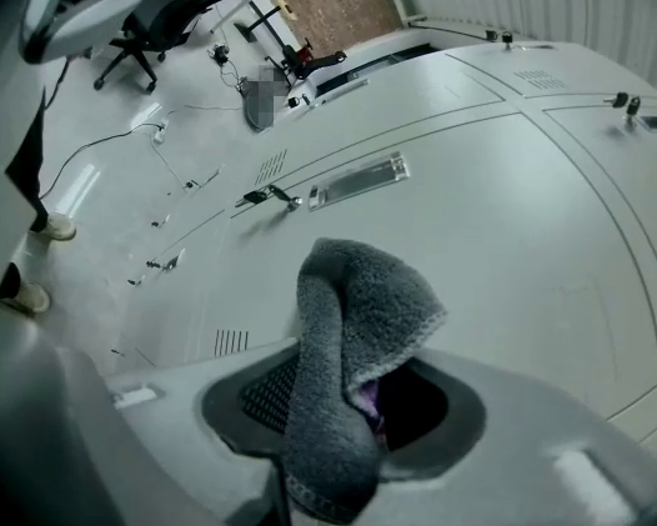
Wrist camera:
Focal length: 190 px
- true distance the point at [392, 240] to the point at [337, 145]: 16.7 cm.
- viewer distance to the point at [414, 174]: 14.4 cm.
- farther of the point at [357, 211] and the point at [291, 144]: The point at [291, 144].
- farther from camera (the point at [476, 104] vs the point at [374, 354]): The point at [476, 104].
